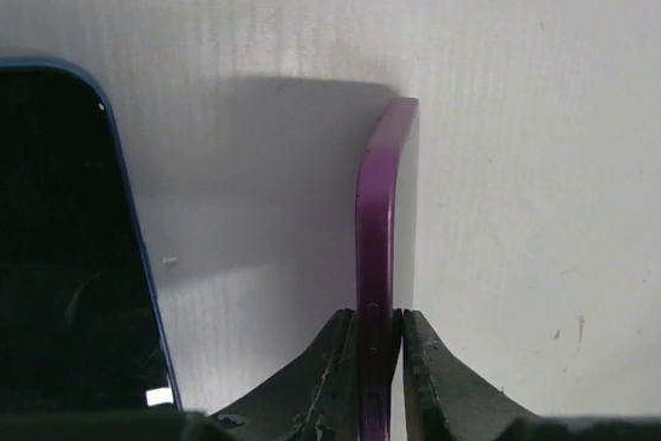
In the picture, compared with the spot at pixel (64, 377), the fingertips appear higher.
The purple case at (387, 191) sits 5.3 centimeters from the gripper's fingertips.
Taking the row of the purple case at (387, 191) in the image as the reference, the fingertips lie below it.
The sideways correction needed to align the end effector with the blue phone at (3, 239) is 8.4 centimeters left.
